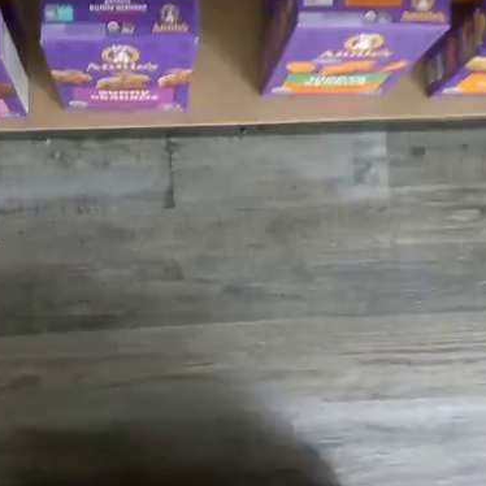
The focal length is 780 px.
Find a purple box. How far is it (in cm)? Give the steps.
Location: (120, 51)
Opposite edges: (44, 50), (195, 50)
Span in pixels = 195 - 44 = 151 px
Physical span: about 13.6 cm
Depth = focal length * physical span / span in pixels = 780 * 13.6 / 151 = 70.3 cm
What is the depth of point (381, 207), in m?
0.952
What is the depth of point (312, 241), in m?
0.945
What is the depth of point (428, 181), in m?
0.956
